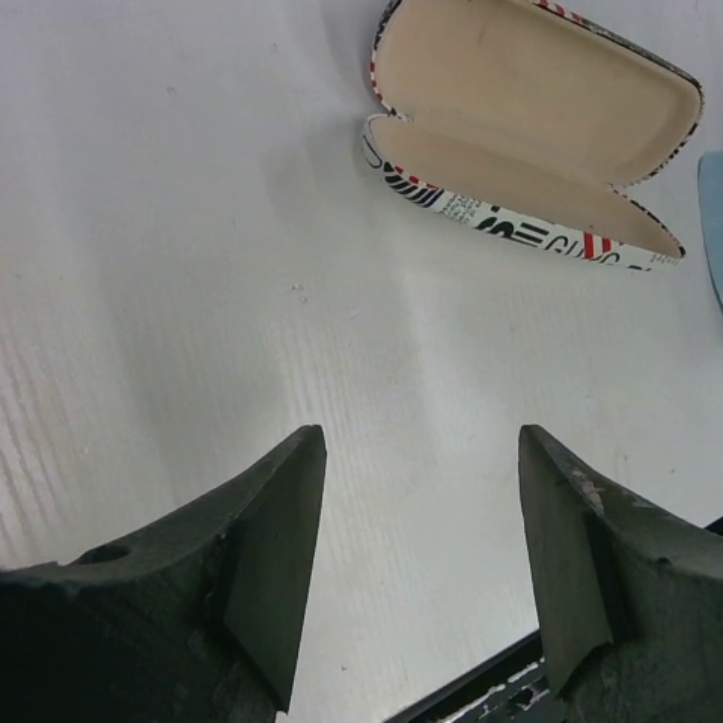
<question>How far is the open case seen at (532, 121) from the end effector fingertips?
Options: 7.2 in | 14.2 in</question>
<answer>7.2 in</answer>
